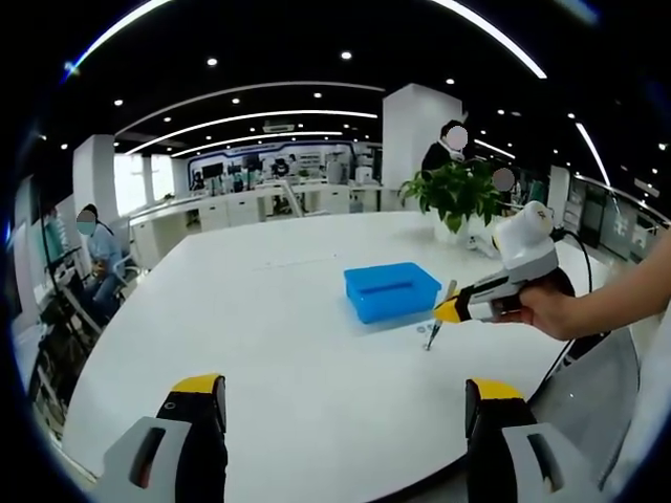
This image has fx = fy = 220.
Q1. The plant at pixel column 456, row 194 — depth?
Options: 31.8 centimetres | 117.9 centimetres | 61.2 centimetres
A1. 61.2 centimetres

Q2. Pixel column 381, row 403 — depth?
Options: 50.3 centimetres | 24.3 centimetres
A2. 24.3 centimetres

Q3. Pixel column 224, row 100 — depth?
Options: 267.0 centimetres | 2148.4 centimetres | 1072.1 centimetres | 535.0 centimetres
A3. 267.0 centimetres

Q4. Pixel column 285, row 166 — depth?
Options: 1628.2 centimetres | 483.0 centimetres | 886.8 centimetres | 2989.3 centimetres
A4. 483.0 centimetres

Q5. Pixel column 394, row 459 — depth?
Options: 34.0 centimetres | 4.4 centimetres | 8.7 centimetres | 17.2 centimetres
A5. 17.2 centimetres

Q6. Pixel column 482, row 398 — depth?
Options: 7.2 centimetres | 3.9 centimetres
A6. 7.2 centimetres

